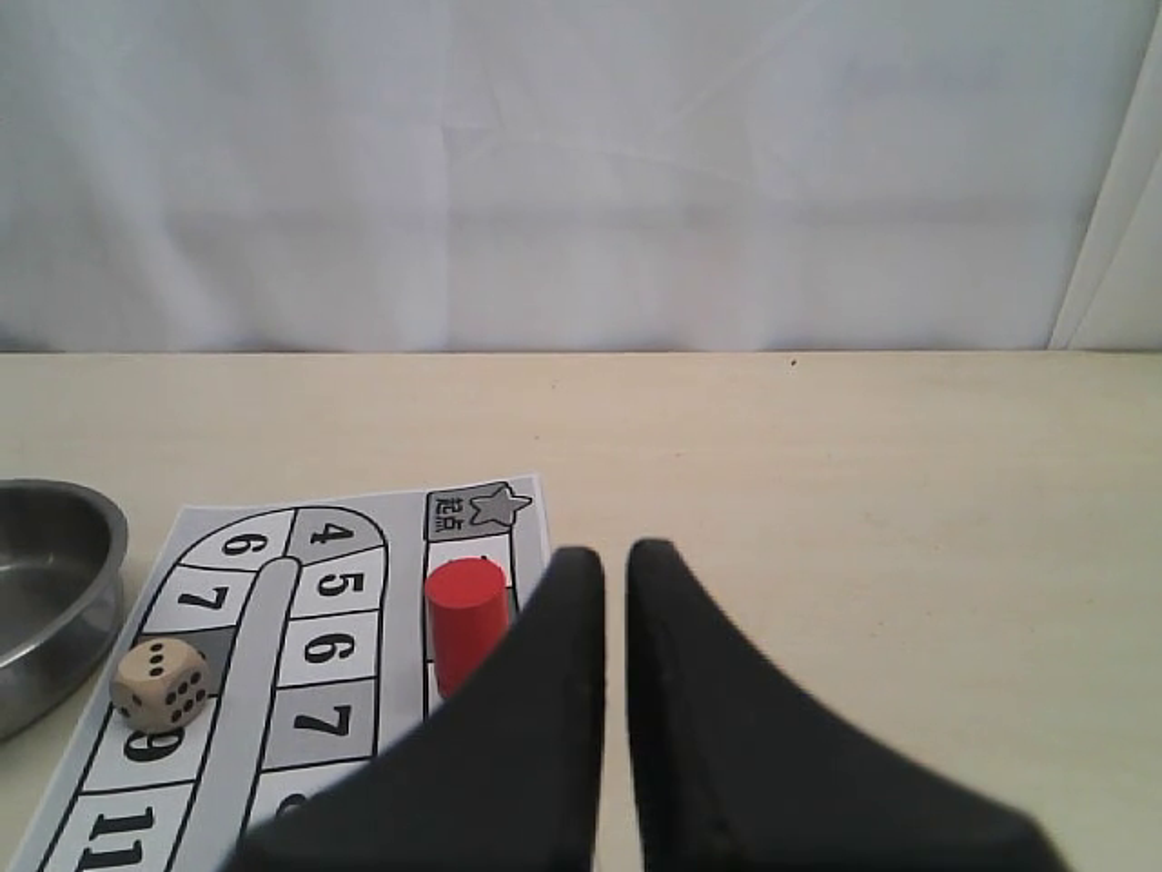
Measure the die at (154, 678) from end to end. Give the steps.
True span ≈ 3.9 cm
Opposite edges: (128, 652), (193, 718)
Span in the image = √((193 - 128)² + (718 - 652)²) = 93 px
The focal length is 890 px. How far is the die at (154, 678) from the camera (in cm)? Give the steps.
Depth = focal length × true span / span in the image = 890 × 3.9 / 93 = 37.3 cm
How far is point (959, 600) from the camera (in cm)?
44.0
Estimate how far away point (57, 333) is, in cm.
75.2
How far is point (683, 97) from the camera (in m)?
0.628
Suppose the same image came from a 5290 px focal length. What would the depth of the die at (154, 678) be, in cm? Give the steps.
Depth = focal length × true span / span in the image = 5290 × 3.9 / 93 = 221.8 cm
